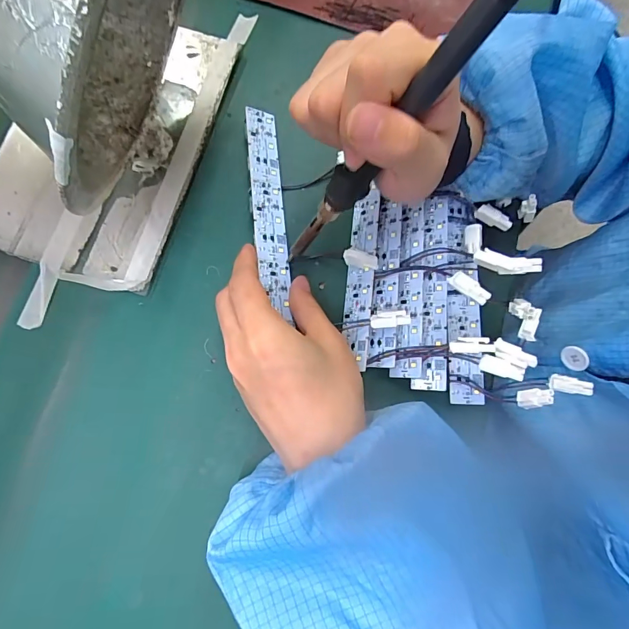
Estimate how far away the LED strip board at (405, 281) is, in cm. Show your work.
Edges: (408, 207), (405, 378)
True size ≈ 12.3 cm
Apparent size = sqrt((408 - 405)^2 + (378 - 207)^2) = 171 px
Focal length ≈ 410 px
Distance = focal length * true size / apparent size = 410 * 12.3 / 171 = 29.5 cm
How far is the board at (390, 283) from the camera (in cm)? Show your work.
Edges: (393, 203), (381, 367)
True size ≈ 11.8 cm
Apparent size = sqrt((393 - 381)^2 + (367 - 203)^2) = 164 px
Distance = focal length * true size / apparent size = 410 * 11.8 / 164 = 29.5 cm
